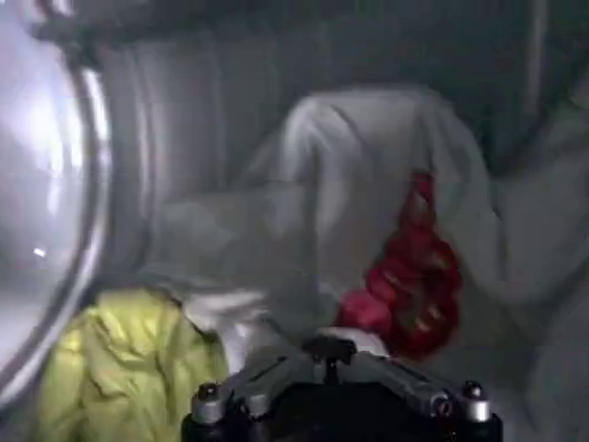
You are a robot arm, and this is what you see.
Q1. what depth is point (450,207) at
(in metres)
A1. Approximately 0.237 m.

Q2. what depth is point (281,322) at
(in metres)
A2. Approximately 0.306 m.

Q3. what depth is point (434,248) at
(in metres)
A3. Approximately 0.244 m.

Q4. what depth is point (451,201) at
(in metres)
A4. Approximately 0.237 m.

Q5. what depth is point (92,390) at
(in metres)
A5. Approximately 0.316 m.

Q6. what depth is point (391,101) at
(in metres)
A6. Approximately 0.267 m.

